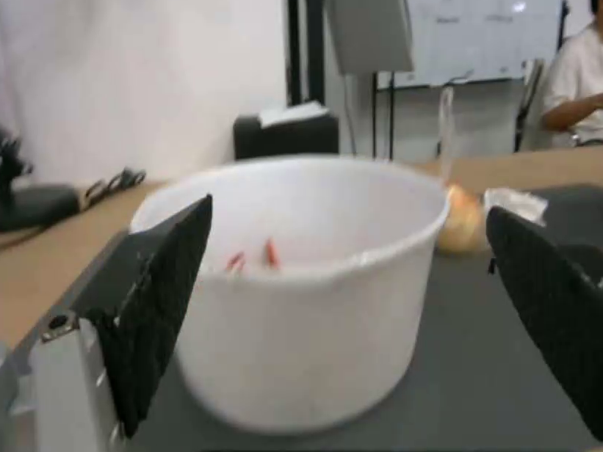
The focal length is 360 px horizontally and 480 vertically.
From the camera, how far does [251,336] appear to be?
0.617 feet

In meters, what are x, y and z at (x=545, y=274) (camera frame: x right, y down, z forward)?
(0.065, 0.010, 0.091)

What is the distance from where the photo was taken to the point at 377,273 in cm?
18.6

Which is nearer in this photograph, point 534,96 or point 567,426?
point 567,426

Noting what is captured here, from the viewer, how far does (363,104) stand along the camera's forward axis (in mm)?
2853

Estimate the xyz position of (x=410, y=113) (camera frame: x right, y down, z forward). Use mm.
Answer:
(923, -717, 2964)

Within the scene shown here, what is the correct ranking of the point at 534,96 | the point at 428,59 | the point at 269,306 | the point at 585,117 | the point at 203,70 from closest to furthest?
the point at 269,306
the point at 203,70
the point at 585,117
the point at 534,96
the point at 428,59

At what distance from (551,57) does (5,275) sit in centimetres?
363.7

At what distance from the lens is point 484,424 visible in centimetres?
21.9

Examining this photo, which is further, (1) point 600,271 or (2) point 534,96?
(2) point 534,96

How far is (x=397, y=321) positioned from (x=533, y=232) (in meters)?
0.126

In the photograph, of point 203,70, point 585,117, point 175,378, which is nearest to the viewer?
point 175,378

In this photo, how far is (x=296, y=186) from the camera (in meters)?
0.384

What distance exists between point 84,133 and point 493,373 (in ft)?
2.706

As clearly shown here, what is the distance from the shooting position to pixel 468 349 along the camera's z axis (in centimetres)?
27.6

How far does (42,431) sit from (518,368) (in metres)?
0.285

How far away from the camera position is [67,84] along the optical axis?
748mm

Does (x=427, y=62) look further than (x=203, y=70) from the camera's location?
Yes

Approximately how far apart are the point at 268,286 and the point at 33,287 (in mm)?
348

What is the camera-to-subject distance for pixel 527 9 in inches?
108.24

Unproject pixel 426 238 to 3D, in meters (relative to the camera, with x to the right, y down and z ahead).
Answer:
(0.071, 0.005, 0.199)

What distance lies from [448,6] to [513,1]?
57.1 cm

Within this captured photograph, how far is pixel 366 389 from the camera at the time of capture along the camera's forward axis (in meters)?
0.221
